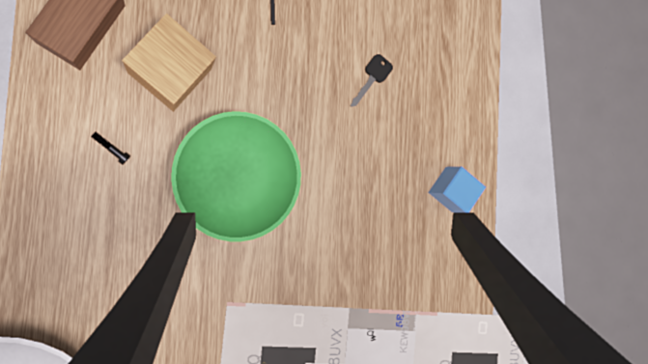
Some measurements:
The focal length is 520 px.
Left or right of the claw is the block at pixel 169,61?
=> Hmm, left.
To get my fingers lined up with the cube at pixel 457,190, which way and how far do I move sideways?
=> Roughly 12.3 centimeters right.
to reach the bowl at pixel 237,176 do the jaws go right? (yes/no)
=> No.
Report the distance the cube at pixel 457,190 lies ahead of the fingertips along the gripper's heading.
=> Still 25.1 centimeters.
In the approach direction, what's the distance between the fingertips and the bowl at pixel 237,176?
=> Roughly 24.1 centimeters ahead of the tips.
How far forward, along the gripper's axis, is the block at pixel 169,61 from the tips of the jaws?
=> 22.1 centimeters.
